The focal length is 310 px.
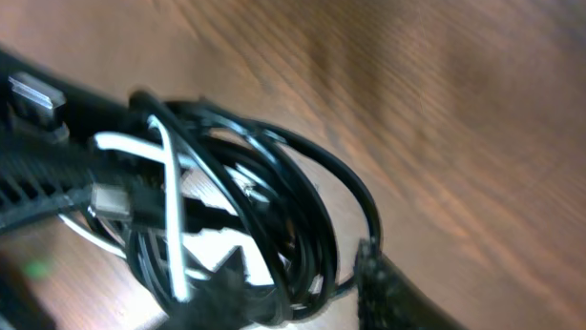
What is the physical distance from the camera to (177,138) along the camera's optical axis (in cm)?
8.4

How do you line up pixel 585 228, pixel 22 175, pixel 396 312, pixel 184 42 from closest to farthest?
pixel 396 312, pixel 22 175, pixel 585 228, pixel 184 42

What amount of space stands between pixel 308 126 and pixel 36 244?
0.365m

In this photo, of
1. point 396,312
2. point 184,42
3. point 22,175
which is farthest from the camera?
point 184,42

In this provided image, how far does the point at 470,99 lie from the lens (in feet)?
0.915

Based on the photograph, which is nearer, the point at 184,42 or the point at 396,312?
the point at 396,312

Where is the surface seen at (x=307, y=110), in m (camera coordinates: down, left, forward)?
(-0.055, -0.015, 0.309)

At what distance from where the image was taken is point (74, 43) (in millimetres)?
364

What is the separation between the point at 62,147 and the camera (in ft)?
0.277

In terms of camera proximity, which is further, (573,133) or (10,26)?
(10,26)

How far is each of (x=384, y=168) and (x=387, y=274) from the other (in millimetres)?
232

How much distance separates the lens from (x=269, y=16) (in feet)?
1.035

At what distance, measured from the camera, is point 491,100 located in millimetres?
275

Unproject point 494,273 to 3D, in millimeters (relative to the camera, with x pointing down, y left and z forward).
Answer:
(97, -182, 277)

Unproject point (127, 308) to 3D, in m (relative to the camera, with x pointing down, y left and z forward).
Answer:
(0.165, 0.190, 0.355)

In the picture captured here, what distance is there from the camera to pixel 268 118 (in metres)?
0.318

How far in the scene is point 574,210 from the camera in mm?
263

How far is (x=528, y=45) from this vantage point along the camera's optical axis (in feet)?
0.881

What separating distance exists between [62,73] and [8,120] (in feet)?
1.142

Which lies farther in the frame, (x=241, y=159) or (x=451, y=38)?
(x=451, y=38)

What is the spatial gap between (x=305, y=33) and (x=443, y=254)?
0.249 metres

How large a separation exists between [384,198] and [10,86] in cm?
27.2

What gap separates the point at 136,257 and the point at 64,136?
0.161ft
